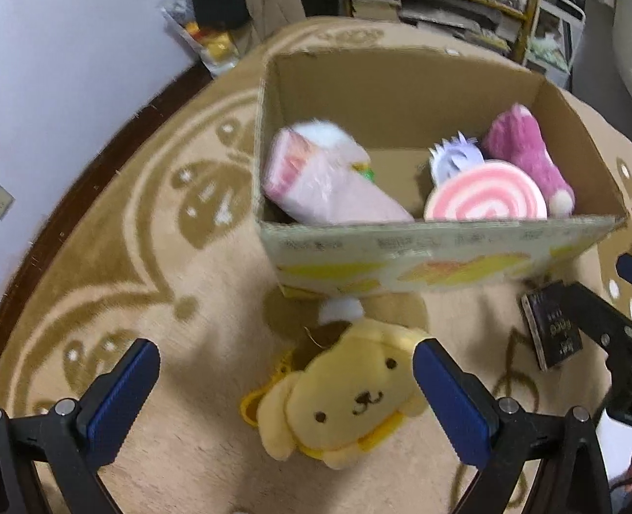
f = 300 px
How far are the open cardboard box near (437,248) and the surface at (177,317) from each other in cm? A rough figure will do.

19 cm

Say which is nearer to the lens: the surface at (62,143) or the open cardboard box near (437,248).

The open cardboard box near (437,248)

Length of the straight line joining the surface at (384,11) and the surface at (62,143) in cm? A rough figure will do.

122 cm

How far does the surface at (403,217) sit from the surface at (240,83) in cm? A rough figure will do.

32 cm

